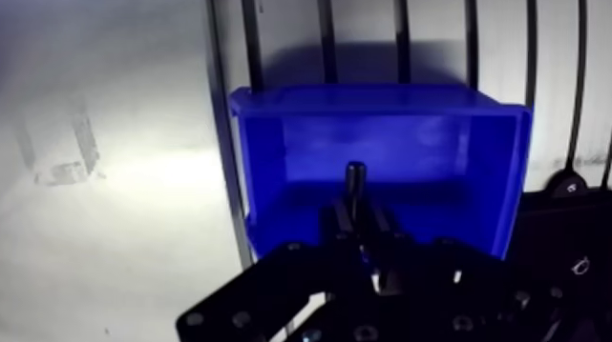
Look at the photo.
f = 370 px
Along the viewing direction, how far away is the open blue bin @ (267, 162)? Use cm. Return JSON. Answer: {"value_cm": 24.5}
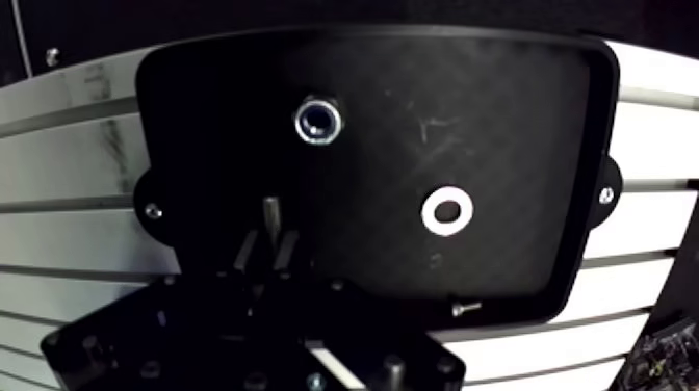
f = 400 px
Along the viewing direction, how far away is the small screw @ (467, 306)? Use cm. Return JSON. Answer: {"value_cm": 20.1}
